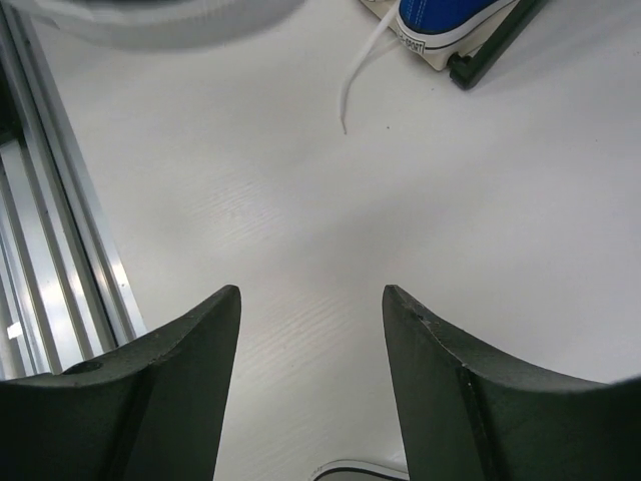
The range from the camera to the point at (639, 192) is 347mm.
The point at (52, 121) has a depth from the camera of 435mm.
The estimated depth of the point at (66, 53) from the camera is 466mm.
Along the camera's viewing axis, the point at (624, 125) is 368mm out.
The point at (528, 237) lies at roughly 343mm from the camera.
The distance between the camera and the point at (159, 193) comes out to 393mm.
The distance between the camera and the point at (262, 257) comes out to 361mm.
